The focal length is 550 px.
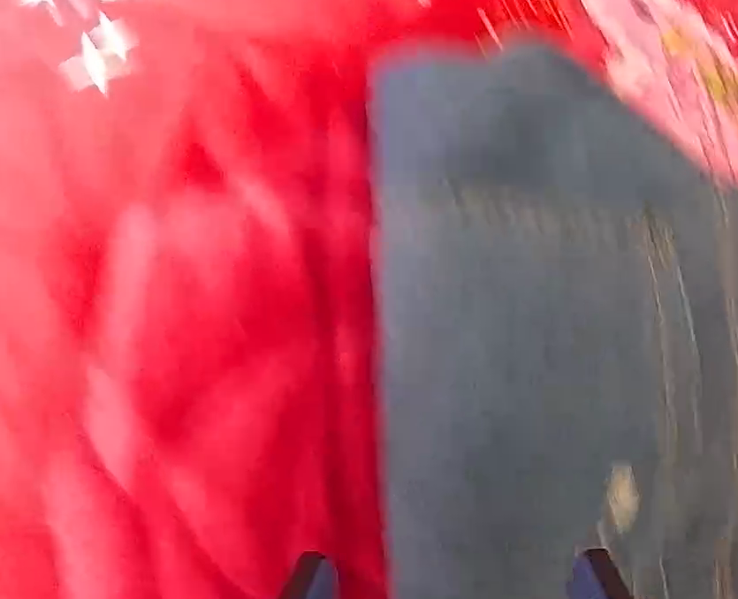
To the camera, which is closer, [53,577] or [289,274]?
[53,577]

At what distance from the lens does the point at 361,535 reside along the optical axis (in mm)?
149

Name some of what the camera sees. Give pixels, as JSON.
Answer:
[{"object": "folded blue jeans", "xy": [560, 384]}]

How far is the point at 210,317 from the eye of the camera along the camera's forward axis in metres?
0.156

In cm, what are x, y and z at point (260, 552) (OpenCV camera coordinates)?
(-3.3, 6.9, 13.9)

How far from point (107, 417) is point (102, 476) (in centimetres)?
1.6

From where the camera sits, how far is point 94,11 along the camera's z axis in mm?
177

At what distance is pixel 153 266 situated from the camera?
0.156m

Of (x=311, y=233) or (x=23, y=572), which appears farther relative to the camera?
(x=311, y=233)

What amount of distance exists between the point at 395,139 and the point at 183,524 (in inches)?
5.19

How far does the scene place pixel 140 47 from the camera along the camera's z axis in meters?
0.178

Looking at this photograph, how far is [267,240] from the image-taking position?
0.169m

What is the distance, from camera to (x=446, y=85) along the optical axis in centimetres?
17.6

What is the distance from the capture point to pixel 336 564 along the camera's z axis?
5.69 inches

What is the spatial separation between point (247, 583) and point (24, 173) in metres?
0.148

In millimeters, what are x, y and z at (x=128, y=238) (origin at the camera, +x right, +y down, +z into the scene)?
(-74, -21, 156)

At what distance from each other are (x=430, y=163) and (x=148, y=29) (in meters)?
0.125
